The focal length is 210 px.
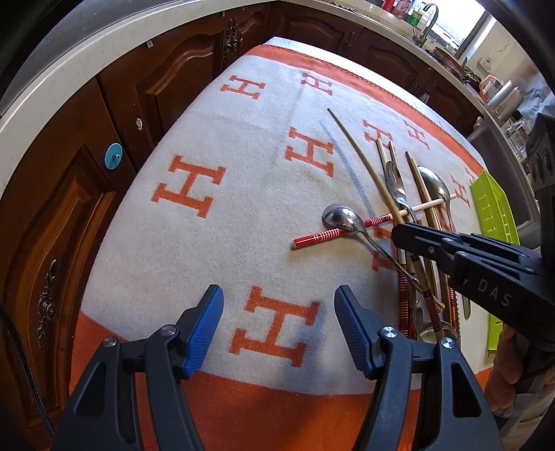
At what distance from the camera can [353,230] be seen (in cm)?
15.3

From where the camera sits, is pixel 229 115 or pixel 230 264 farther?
pixel 229 115

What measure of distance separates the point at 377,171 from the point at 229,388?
22.3 cm

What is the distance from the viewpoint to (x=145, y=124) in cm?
25.5

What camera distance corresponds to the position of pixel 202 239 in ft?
0.436

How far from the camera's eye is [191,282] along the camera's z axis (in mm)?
122

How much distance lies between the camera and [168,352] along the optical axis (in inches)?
2.45

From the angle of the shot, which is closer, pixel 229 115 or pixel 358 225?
pixel 358 225

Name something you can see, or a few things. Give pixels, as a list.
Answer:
- green tray (493, 215)

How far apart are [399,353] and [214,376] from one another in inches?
4.00

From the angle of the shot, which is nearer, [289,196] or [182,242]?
[182,242]

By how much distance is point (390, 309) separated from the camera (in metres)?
0.143

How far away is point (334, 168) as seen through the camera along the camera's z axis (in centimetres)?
17.9

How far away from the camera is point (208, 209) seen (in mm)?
141

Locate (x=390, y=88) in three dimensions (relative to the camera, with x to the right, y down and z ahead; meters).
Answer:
(0.238, -0.305, 0.318)

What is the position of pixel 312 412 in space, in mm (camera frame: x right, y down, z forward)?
(24, 118, 104)

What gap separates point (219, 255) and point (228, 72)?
0.237 m

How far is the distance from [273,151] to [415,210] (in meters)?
0.147
